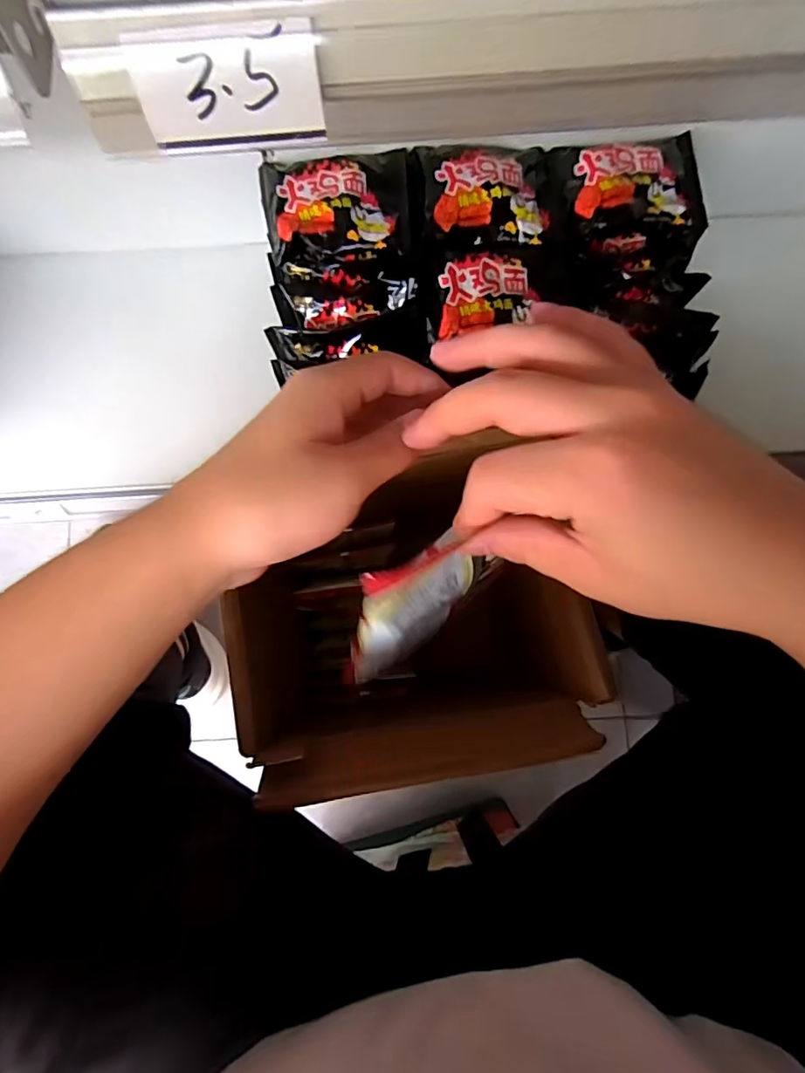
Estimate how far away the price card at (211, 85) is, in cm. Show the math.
Edges: (135, 93), (319, 75)
Physical span ≈ 7.2 cm
Span in pixels = √((319 - 135)² + (93 - 75)²) = 185 px
Focal length ≈ 520 px
Depth = focal length × physical span / span in pixels = 520 × 7.2 / 185 = 20.2 cm
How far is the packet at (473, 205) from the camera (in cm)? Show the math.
Edges: (423, 198), (543, 198)
Physical span ≈ 13.1 cm
Span in pixels = 543 - 423 = 120 px
Depth = focal length × physical span / span in pixels = 520 × 13.1 / 120 = 56.8 cm
